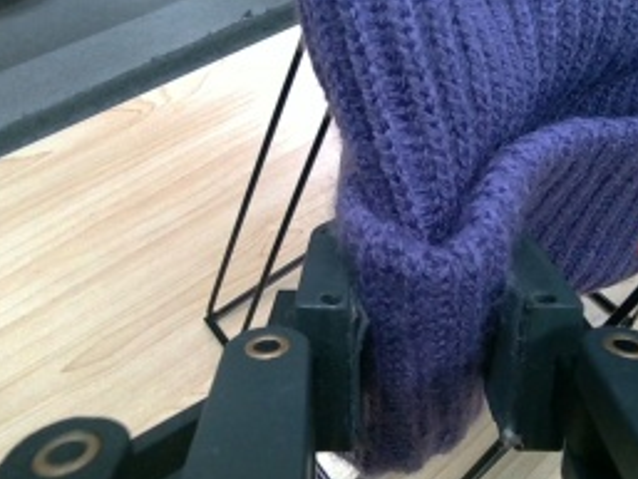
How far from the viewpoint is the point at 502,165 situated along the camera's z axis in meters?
0.08

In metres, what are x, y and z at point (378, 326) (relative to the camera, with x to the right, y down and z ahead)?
(0.009, 0.013, 0.081)

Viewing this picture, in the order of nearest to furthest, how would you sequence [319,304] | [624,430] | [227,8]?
[624,430] < [319,304] < [227,8]

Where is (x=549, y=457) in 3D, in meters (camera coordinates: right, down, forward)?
(0.116, 0.110, 0.264)

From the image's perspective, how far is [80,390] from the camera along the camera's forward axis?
29.7cm

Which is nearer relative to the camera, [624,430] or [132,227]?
[624,430]

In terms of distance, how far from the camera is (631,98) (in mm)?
90

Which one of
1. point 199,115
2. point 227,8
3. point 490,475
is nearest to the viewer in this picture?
point 490,475

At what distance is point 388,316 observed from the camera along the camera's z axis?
3.13 inches

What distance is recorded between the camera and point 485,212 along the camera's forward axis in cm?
7.6

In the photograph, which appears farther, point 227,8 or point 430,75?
point 227,8

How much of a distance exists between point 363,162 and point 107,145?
0.37 metres

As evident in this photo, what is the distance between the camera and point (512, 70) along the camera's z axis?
7.8 cm

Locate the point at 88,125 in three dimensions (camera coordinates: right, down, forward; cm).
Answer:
(-17.2, -8.6, 41.5)

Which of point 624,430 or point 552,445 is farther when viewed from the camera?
point 552,445

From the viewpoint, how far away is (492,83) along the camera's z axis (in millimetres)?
76

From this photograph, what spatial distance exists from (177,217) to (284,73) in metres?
0.16

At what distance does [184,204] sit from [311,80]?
150 mm

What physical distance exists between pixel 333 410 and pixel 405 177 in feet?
0.12

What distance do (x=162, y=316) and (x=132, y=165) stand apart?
0.416 feet

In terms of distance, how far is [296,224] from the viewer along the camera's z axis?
35.3 cm

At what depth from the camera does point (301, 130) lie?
40.3cm

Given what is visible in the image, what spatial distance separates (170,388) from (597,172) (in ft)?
0.85
